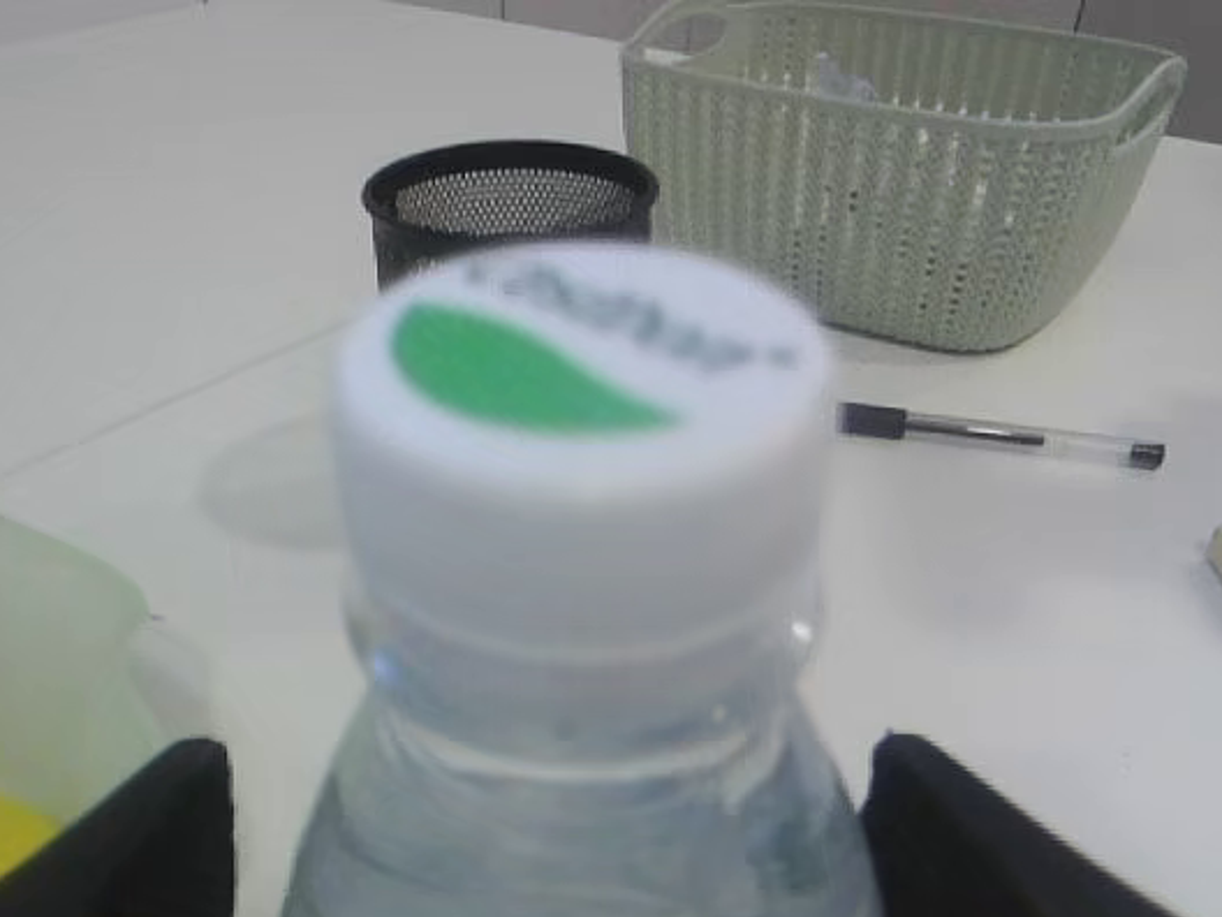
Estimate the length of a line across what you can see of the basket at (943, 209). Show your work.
Physical size ≈ 20.3 cm
Edges: (627, 136), (1128, 209)
Size in the image = sqrt((1128 - 627)^2 + (209 - 136)^2) = 506 px
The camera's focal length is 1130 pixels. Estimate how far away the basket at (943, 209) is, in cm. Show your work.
Distance from the camera = focal length * physical size / size in the image = 1130 * 20.3 / 506 = 45.3 cm
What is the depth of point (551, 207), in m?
0.352
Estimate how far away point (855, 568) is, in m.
0.344
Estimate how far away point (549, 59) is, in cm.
85.6
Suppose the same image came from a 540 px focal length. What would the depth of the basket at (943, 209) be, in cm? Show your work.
Distance from the camera = focal length * physical size / size in the image = 540 * 20.3 / 506 = 21.7 cm
